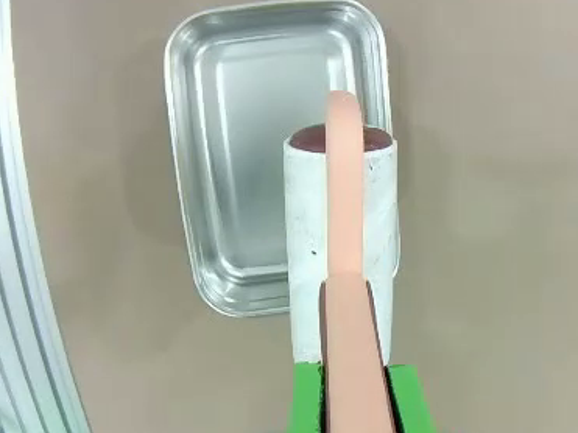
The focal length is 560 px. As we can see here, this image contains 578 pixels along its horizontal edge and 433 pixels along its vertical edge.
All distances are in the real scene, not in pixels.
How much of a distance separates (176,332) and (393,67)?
244mm

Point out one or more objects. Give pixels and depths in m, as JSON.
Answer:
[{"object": "pan", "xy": [229, 158], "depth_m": 0.384}, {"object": "roll", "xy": [307, 231], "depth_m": 0.203}]

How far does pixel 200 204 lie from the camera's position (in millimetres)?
372

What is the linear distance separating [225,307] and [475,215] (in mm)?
195

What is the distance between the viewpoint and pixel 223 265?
1.274ft

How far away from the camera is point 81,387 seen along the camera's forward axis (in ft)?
1.343

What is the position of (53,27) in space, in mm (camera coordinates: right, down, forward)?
(-167, -133, 360)

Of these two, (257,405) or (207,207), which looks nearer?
(207,207)

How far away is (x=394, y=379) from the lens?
0.136 meters

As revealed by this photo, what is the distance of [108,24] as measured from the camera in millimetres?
362

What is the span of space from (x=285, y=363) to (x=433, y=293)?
0.405 feet

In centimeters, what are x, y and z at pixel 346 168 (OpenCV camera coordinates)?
(1.8, -1.5, 18.1)

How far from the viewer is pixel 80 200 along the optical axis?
384mm

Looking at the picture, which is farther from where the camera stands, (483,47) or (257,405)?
(257,405)

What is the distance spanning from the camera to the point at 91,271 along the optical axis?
0.394m

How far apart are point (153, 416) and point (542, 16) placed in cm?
42.7

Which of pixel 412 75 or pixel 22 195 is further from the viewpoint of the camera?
pixel 22 195

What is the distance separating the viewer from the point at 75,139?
1.232ft
